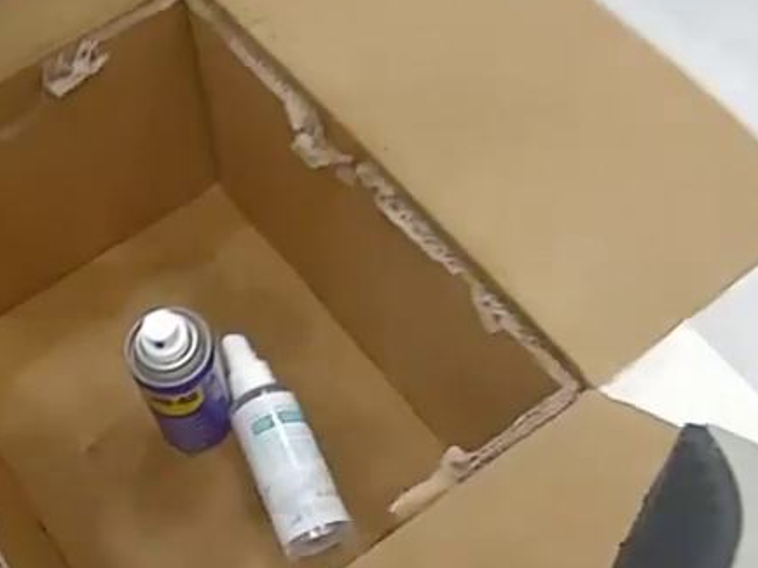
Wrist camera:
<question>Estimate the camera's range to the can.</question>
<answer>~41.3 centimeters</answer>
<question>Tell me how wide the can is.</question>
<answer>~4.2 centimeters</answer>
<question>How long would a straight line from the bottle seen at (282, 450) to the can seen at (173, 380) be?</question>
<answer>~7.6 centimeters</answer>
